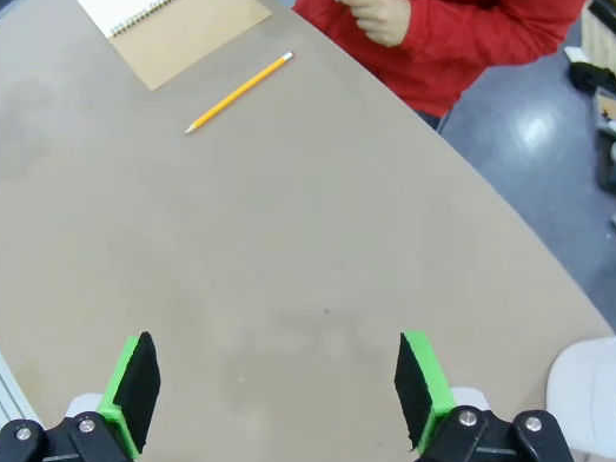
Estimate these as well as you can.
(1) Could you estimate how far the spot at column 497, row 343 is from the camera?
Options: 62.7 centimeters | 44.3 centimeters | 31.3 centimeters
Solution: 44.3 centimeters
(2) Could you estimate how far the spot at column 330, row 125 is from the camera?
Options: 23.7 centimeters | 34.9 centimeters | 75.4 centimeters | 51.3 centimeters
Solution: 51.3 centimeters
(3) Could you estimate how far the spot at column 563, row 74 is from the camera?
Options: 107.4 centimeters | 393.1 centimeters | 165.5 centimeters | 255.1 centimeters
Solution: 165.5 centimeters
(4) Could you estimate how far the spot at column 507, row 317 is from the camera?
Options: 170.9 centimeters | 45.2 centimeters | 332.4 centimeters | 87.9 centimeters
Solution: 45.2 centimeters
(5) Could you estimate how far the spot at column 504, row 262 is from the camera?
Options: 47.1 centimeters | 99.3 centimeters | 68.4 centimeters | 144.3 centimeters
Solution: 47.1 centimeters
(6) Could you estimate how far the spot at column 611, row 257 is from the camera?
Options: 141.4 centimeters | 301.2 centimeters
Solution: 141.4 centimeters
